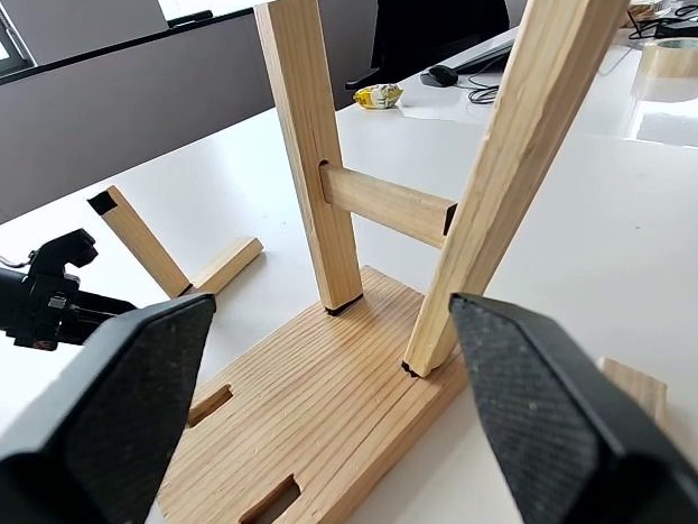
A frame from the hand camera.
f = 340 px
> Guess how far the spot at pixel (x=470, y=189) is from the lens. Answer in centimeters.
14.1 cm
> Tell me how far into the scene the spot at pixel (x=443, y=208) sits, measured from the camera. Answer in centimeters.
17.2 cm
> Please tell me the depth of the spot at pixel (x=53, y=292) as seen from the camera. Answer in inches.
10.6 in
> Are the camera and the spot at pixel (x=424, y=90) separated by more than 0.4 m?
yep
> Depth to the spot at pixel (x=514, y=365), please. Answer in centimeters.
6.9 cm
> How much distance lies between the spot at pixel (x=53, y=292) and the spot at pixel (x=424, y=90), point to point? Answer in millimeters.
828 mm
